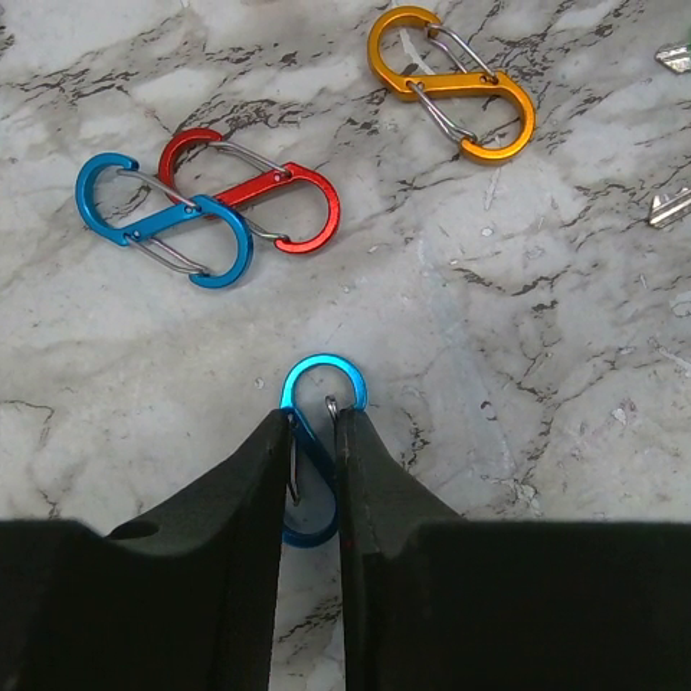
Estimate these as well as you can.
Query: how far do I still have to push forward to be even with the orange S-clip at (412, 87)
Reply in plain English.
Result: The axial distance from the jaws to the orange S-clip at (412, 87) is 0.064 metres.
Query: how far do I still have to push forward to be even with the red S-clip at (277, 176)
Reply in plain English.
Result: The axial distance from the jaws to the red S-clip at (277, 176) is 0.048 metres.
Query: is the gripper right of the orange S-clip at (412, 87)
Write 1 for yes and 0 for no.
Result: 0
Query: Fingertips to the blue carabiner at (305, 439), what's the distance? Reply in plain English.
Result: The gap from the gripper tips to the blue carabiner at (305, 439) is around 0.006 metres.
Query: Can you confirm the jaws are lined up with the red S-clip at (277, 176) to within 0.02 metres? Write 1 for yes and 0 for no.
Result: 0
